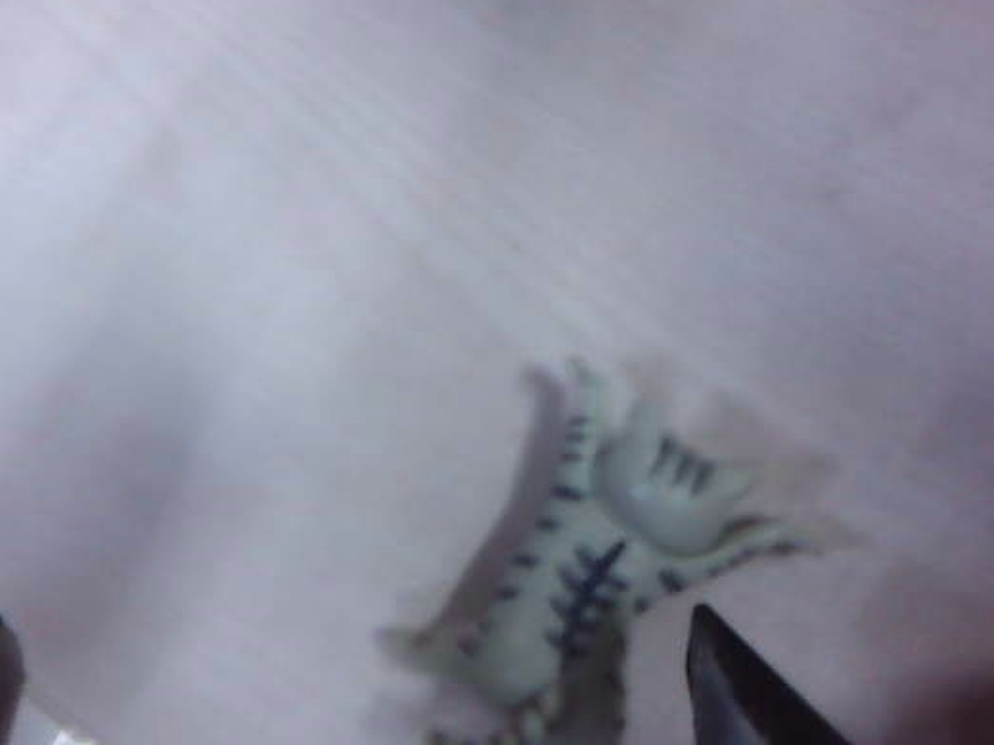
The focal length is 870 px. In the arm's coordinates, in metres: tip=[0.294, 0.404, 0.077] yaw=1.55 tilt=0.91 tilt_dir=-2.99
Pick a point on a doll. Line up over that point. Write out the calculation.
Doll: at (600, 564)
Where the gripper would land: (436, 616)
Gap right in the image ~ 0.026 m
Gap up in the image ~ 0.008 m
Image right, in the arm's axes = (cos(yaw), sin(yaw)) = (cos(1.55), sin(1.55)) = (0.021, 1.000)
Image up, in the arm's axes = (-sin(yaw), cos(yaw)) = (-1.000, 0.021)
Move = gap right * image right + gap up * image up = 0.026 * (0.021, 1.000) + 0.008 * (-1.000, 0.021) = (-0.007, 0.026) m
Goal = tip + move = (0.294, 0.404) + (-0.007, 0.026) = (0.287, 0.430) m
Distance to move = sqrt((-0.007)**2 + 0.026**2) = 0.027 m
Already lined up (within 0.02 m)? 0.027 >= 0.02, so no
